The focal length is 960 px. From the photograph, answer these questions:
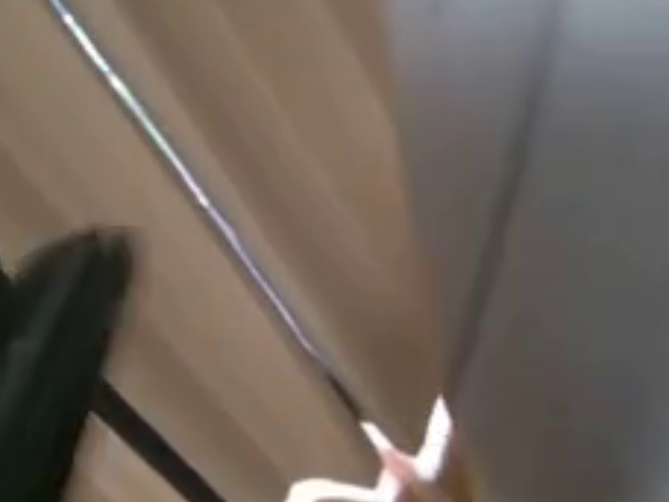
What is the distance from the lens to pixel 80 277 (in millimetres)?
131

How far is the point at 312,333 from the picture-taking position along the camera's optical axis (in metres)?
1.094

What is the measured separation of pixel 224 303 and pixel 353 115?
0.793 ft

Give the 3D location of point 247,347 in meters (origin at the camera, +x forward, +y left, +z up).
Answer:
(1.094, 0.101, -0.110)

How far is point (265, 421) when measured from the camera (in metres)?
1.208

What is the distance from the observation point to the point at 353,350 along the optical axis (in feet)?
3.766

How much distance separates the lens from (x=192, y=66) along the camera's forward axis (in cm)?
87.1

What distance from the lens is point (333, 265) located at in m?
1.077

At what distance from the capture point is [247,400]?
1177mm

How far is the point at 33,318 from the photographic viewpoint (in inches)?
5.06

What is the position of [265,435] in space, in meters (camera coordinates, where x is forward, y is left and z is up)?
(1.241, 0.093, -0.240)

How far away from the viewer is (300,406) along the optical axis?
1173mm

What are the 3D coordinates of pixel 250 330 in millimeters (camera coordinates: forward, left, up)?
(1068, 95, -88)
